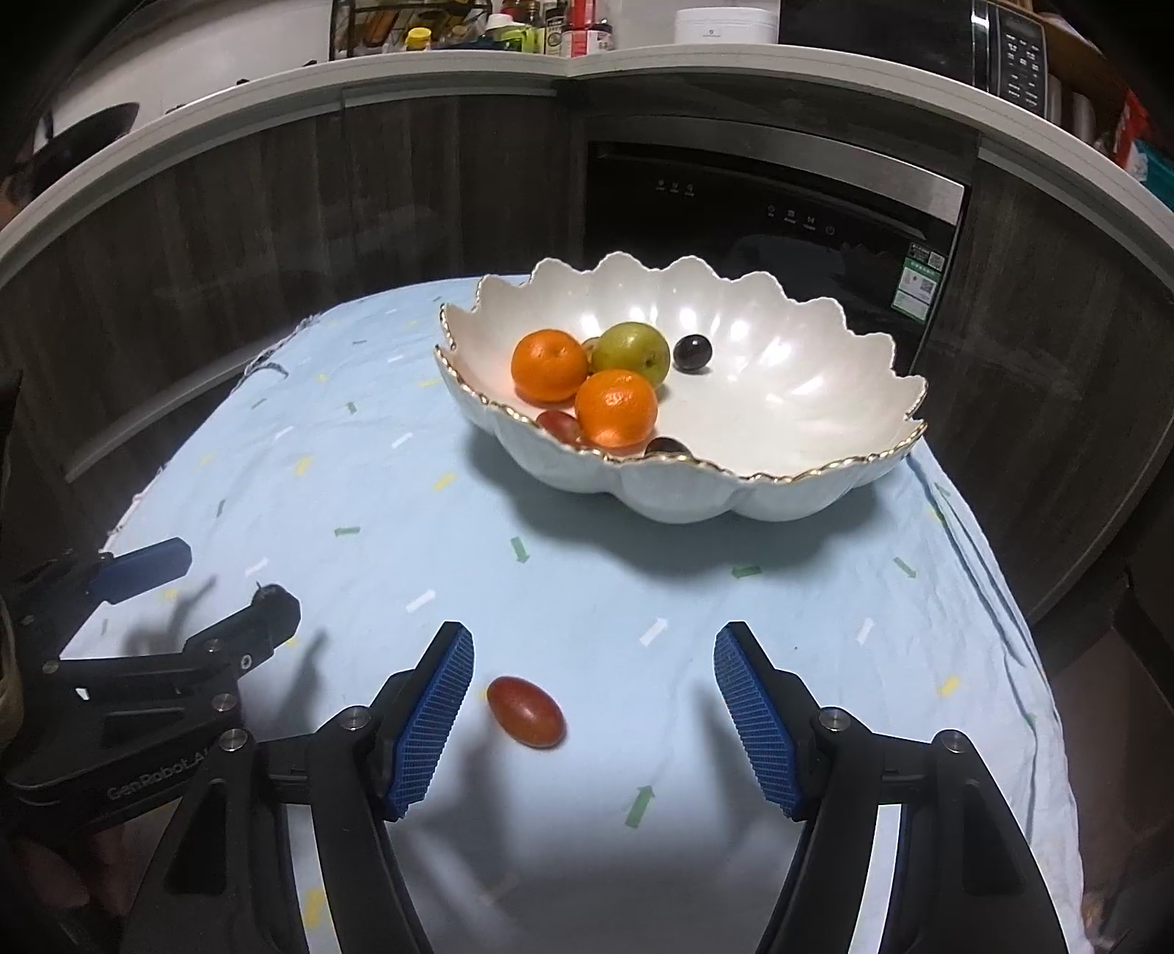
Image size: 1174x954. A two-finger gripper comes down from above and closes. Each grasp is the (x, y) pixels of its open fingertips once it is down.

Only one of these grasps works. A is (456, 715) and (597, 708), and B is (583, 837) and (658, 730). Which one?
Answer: A

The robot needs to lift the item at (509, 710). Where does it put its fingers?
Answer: [[490, 760], [556, 669]]

